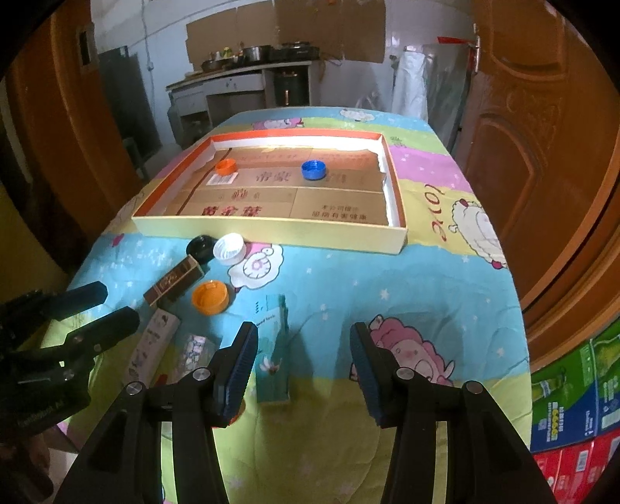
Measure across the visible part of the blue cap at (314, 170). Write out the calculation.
Physical span ≈ 3.0 cm
Opposite edges: (301, 170), (326, 170)
Apparent span = 326 - 301 = 25 px
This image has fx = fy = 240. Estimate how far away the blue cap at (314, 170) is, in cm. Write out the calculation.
Depth = focal length · physical span / apparent span = 240 · 3.0 / 25 = 28.8 cm
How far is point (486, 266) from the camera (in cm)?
19.7
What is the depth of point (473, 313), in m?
0.167
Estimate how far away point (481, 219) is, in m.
0.242
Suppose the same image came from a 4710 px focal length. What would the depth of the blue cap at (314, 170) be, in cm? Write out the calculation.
Depth = focal length · physical span / apparent span = 4710 · 3.0 / 25 = 565.2 cm
